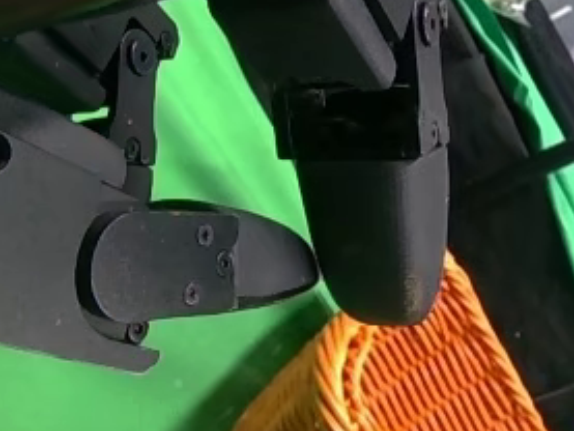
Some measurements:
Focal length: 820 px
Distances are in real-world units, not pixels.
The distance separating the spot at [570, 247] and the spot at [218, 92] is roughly 472 millimeters.
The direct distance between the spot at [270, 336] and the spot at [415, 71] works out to 284 millimeters.
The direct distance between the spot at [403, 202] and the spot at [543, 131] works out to 726 millimeters.
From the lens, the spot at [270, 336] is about 408 millimeters away.
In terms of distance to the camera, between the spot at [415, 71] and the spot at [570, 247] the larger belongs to the spot at [570, 247].
